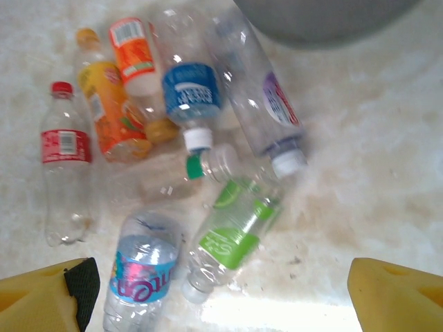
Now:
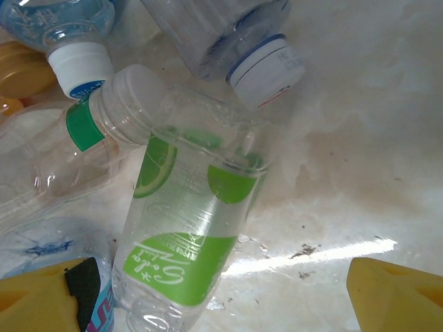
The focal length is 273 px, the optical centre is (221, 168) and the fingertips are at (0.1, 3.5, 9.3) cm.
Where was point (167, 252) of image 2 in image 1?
[225, 237]
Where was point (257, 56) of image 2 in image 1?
[285, 155]
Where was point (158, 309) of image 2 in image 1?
[212, 267]
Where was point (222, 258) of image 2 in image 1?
[251, 248]
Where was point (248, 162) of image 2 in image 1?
[273, 202]
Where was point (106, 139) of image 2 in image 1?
[204, 176]
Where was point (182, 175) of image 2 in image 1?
[242, 201]
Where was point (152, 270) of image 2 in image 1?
[214, 245]
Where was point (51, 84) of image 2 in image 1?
[170, 138]
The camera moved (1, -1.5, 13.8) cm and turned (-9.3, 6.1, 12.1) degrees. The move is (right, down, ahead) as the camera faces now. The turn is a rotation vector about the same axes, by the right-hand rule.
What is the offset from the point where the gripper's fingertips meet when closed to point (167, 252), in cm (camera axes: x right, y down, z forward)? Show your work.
Same point in image 1: (225, 237)
Lens distortion: small
Without the rotation = (225, 237) rotated by (9.3, -6.1, -12.1) degrees = (206, 192)
Shift in y = 192 - 252 = -60 px
Pixels from centre = 192 - 168 = 24 px
Depth = (focal length * move down - pixels from centre * move ahead) / shift = (273 * (-1.5) - 24 * 13.8) / (-60) = (-409.5 - 331.2) / (-60) = -740.7 / (-60) = 12.3 cm
Right of the camera = (x - centre x) * depth / focal length = (167 - 221) * 12.3 / 273 = -2.4 cm
Down from the camera = (y - centre y) * depth / focal length = (252 - 168) * 12.3 / 273 = 3.8 cm
Offset = (right, down, depth) - fingertips = (-2.4, 3.8, 12.3) - (0.1, 3.5, 9.3) = (-2.5, 0.3, 3.0) cm
Would the fingertips close on that exact spot? no
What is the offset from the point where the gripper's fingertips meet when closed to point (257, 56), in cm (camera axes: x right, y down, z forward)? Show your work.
Same point in image 1: (285, 155)
Lens distortion: small
Without the rotation = (285, 155) rotated by (9.3, -6.1, -12.1) degrees = (247, 100)
Shift in y = 100 - 56 = 44 px
Pixels from centre = 100 - 168 = -68 px
Depth = (focal length * move down - pixels from centre * move ahead) / shift = (273 * (-1.5) - (-68) * 13.8) / 44 = (-409.5 - (-938.4)) / 44 = 528.9 / 44 = 12.0 cm
Right of the camera = (x - centre x) * depth / focal length = (257 - 221) * 12.0 / 273 = 1.6 cm
Down from the camera = (y - centre y) * depth / focal length = (56 - 168) * 12.0 / 273 = -4.9 cm
Offset = (right, down, depth) - fingertips = (1.6, -4.9, 12.0) - (0.1, 3.5, 9.3) = (1.5, -8.4, 2.7) cm
Would the fingertips close on that exact spot? no
